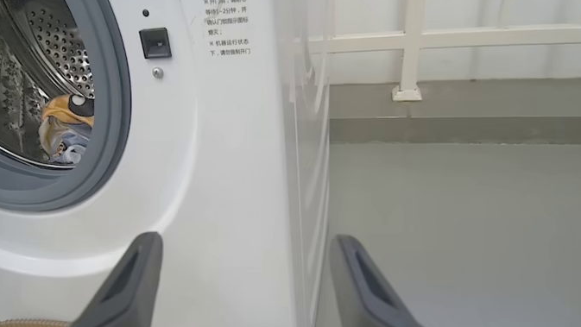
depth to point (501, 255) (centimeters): 72.8
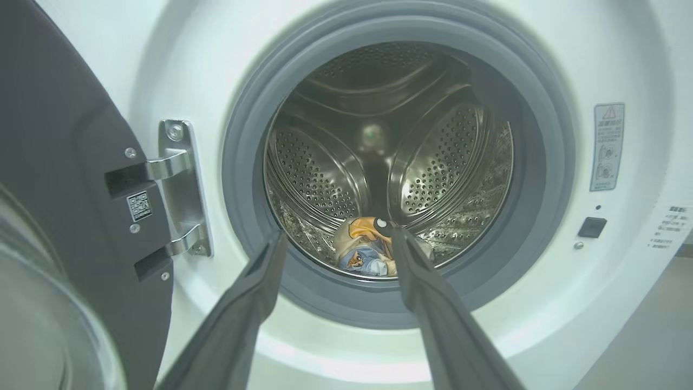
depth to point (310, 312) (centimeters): 31.6
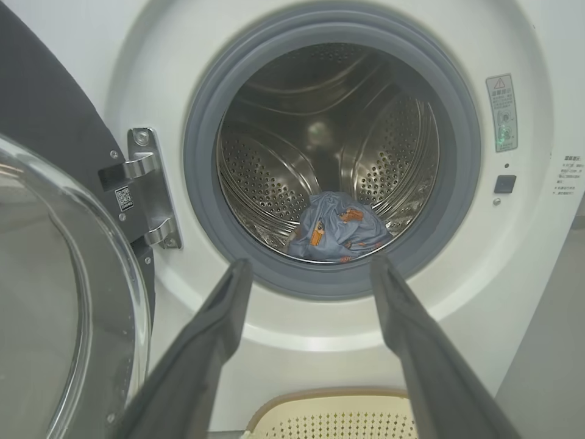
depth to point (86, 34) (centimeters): 25.8
